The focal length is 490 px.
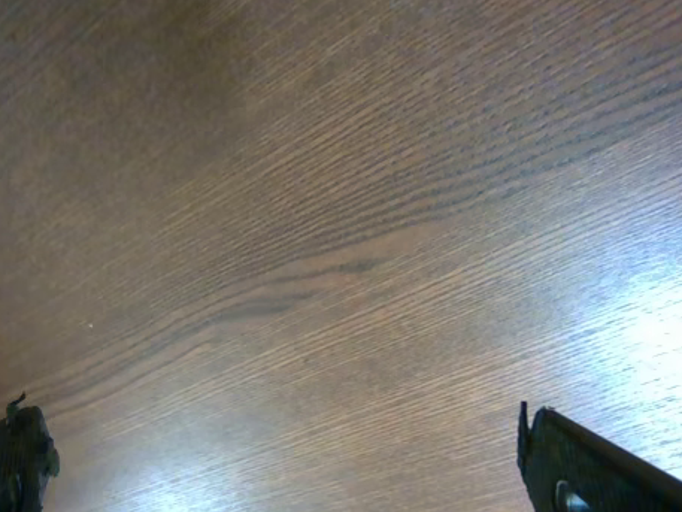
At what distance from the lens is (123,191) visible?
250 mm

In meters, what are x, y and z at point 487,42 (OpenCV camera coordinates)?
(0.061, -0.090, 0.210)

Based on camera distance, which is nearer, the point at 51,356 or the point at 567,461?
the point at 567,461

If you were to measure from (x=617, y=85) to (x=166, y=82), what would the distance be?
0.200 m

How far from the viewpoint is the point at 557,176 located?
223 mm

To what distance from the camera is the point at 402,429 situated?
0.271 meters

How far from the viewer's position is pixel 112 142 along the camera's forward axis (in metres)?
0.243

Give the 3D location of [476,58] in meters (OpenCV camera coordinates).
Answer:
(0.057, -0.084, 0.213)

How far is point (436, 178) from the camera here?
22.9 cm

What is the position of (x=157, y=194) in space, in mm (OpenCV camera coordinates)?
(-98, -33, 248)

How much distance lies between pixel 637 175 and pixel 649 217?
0.064ft

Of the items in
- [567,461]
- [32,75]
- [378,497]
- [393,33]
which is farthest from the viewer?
[378,497]

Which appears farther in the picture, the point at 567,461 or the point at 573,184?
the point at 573,184

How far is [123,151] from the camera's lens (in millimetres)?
243

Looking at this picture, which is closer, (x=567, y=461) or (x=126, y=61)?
(x=567, y=461)

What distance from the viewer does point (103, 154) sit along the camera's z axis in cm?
24.5

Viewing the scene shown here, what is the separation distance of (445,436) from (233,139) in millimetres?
193

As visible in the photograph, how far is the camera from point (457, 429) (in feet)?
0.875

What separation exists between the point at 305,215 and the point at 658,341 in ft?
0.575

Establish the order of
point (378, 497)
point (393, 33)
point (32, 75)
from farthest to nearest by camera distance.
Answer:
point (378, 497), point (32, 75), point (393, 33)

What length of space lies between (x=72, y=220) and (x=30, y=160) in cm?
4.0

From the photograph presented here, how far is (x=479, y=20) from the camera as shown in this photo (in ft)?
0.683

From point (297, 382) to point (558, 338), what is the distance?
135mm
